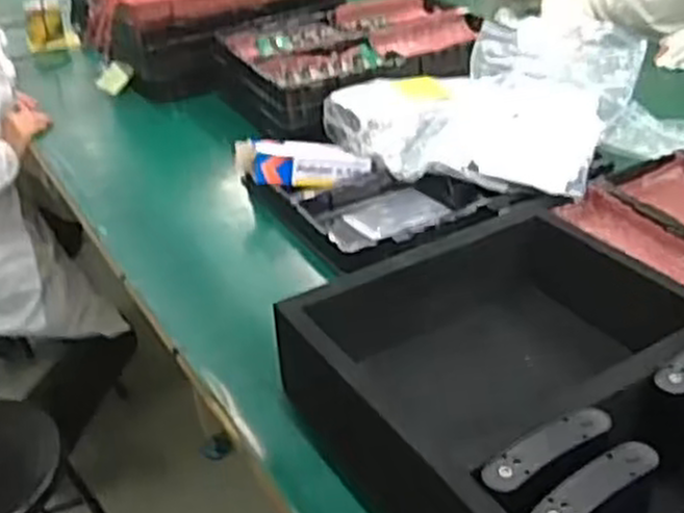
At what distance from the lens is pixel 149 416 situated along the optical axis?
2086 mm

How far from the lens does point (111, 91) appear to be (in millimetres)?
1885

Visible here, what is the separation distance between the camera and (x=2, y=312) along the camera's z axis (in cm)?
171.5

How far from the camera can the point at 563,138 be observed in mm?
1300

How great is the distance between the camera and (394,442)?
0.72m

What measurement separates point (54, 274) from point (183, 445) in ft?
1.75

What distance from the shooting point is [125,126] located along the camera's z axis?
184.7 cm

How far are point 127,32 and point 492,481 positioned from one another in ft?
4.68

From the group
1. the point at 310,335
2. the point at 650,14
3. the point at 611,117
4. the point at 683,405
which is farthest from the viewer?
the point at 650,14

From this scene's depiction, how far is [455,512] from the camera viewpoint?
2.153ft

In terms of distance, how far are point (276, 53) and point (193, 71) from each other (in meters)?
0.21

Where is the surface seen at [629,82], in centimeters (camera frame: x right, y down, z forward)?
(49.8, -30.2, 145.2)

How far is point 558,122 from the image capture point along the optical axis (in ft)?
4.33

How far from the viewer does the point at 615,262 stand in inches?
36.57

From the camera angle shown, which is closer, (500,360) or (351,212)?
(500,360)

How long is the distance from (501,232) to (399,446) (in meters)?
0.36

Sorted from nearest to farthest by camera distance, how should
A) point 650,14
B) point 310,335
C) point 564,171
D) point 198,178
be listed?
point 310,335
point 564,171
point 198,178
point 650,14

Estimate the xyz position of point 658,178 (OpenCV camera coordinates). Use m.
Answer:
(0.502, -0.124, 1.332)

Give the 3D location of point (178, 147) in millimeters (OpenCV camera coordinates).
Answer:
(-339, -227, 1717)

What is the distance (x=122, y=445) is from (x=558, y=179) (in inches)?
53.52

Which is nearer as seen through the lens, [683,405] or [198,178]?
[683,405]

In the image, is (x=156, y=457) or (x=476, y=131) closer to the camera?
(x=476, y=131)

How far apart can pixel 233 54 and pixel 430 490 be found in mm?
1156
